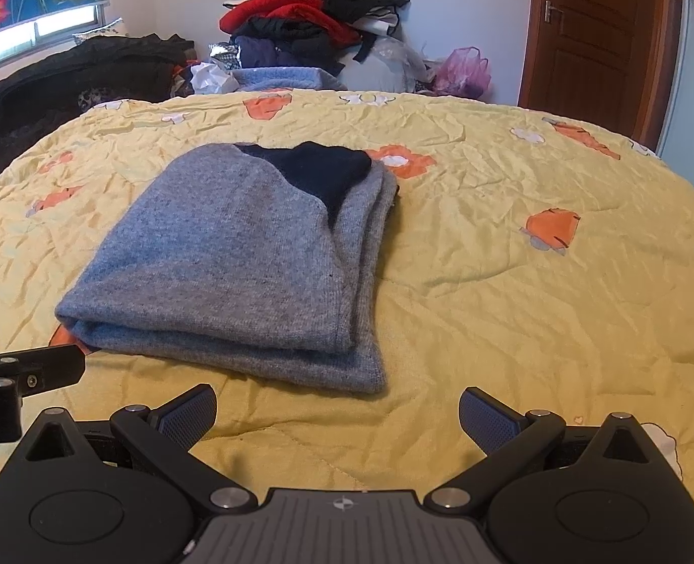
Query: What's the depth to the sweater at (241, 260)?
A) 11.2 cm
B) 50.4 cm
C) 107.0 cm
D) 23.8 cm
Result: D
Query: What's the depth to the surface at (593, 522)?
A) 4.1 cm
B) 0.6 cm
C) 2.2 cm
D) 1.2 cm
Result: A
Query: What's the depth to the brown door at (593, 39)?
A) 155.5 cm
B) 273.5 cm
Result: A
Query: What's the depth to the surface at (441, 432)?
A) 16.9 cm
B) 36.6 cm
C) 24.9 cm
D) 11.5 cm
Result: A
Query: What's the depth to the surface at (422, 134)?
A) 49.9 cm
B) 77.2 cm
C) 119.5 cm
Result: A
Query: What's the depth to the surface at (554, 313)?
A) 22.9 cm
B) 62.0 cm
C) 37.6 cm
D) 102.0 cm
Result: A
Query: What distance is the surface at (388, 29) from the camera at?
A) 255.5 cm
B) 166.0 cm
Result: B
